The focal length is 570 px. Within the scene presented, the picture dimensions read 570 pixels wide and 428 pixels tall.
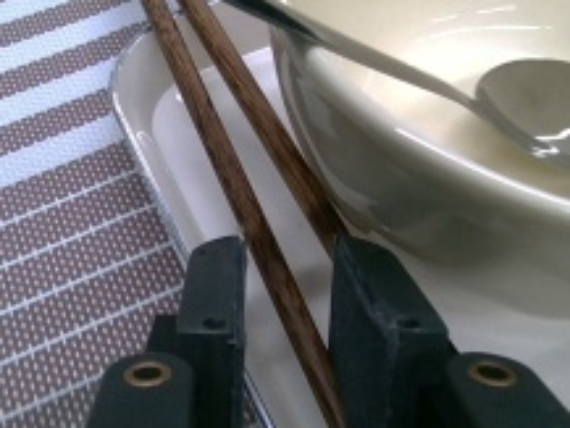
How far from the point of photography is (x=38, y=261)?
5.43 inches

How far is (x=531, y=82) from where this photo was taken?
5.82 inches

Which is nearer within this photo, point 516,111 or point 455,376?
point 455,376

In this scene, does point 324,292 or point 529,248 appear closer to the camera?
point 529,248

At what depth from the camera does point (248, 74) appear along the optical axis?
158mm

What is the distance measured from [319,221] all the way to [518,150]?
0.062 m

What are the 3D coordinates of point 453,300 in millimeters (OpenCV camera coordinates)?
(38, 20, 134)

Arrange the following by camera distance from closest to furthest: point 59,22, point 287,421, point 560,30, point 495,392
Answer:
1. point 495,392
2. point 287,421
3. point 560,30
4. point 59,22

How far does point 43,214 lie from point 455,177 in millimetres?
112

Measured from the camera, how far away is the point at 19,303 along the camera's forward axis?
0.430 feet

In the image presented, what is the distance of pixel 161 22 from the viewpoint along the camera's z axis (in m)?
0.168

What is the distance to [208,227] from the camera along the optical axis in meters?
0.144

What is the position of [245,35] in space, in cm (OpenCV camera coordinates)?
(-1.3, -5.4, 17.7)

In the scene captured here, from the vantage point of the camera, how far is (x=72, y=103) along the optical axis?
0.168 metres

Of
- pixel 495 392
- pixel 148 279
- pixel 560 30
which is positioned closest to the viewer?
pixel 495 392

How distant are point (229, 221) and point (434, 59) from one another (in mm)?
66

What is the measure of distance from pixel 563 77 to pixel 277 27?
0.094 m

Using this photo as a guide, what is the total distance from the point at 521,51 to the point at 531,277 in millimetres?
88

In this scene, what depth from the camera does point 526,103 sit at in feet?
0.478

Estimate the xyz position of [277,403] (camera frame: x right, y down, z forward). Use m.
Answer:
(-0.002, 0.040, 0.118)

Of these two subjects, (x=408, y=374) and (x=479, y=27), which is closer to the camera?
(x=408, y=374)

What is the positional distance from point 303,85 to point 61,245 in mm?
84

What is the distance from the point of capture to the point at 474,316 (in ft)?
0.434
